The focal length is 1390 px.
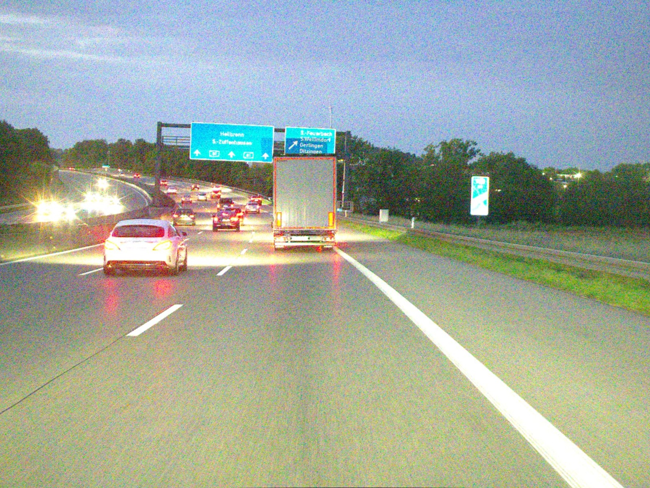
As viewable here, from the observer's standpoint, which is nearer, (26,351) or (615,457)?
(615,457)

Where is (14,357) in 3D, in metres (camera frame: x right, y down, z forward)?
(-3.33, 1.21, 15.02)

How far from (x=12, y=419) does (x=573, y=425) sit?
418 cm

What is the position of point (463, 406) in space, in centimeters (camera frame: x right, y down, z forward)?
(112, 131, 1129)

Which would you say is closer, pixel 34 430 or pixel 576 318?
pixel 34 430

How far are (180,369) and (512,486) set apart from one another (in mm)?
6455

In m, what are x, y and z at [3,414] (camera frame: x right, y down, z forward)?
(-2.47, 1.30, 10.76)

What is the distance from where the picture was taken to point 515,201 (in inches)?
2167

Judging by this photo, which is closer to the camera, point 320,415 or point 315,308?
point 320,415

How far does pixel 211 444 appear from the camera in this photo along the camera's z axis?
371 inches

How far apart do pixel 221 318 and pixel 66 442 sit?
36.9 feet

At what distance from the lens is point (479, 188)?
55.1 metres

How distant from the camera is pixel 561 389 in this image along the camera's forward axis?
487 inches

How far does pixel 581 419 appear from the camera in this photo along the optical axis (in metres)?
10.6

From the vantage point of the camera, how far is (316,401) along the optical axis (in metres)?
11.5

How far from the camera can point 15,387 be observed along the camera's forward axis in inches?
486

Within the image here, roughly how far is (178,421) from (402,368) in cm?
419

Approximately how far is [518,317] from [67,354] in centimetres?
805

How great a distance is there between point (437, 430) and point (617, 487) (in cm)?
229

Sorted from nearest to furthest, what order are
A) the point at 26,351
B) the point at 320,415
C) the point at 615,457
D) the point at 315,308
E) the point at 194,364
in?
the point at 615,457 → the point at 320,415 → the point at 194,364 → the point at 26,351 → the point at 315,308

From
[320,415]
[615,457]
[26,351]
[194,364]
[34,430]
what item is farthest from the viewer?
[26,351]

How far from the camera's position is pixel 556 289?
1142 inches

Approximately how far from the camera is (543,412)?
11.0 meters
